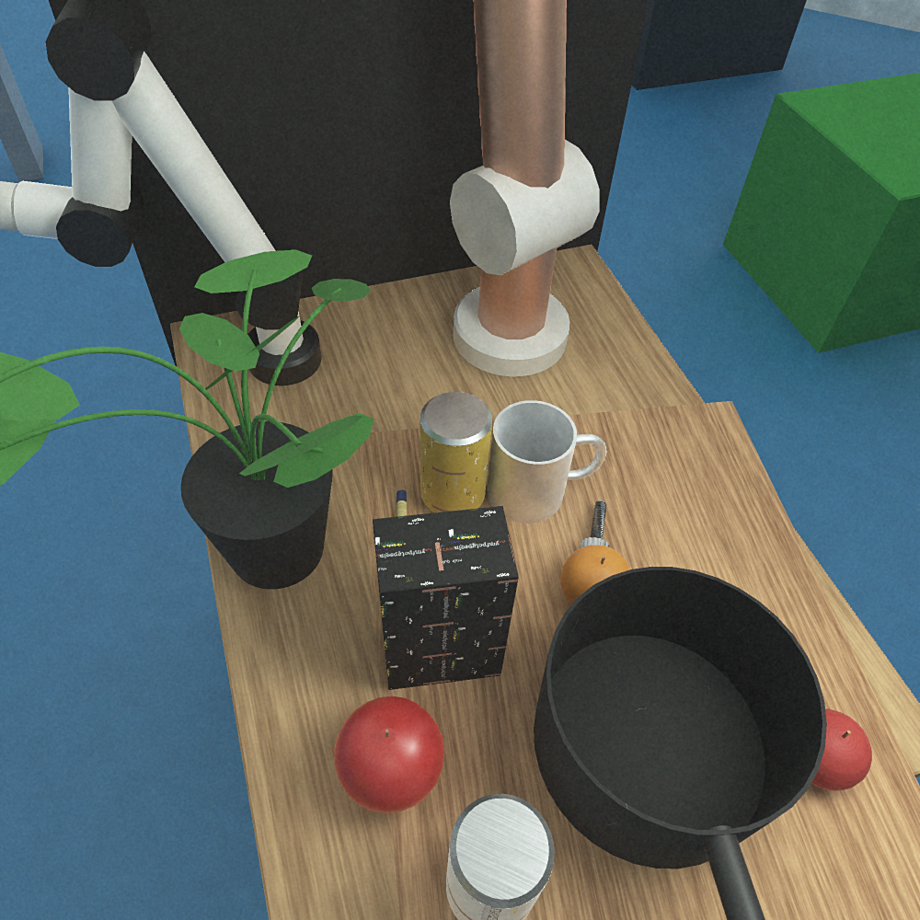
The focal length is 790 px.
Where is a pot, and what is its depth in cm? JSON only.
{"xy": [677, 723], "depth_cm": 66.4}
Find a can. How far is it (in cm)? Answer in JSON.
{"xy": [498, 859], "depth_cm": 48.6}
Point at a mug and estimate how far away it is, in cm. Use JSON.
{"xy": [534, 442], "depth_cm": 80.8}
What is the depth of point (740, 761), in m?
0.646
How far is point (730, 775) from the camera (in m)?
0.639
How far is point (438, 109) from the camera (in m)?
0.861
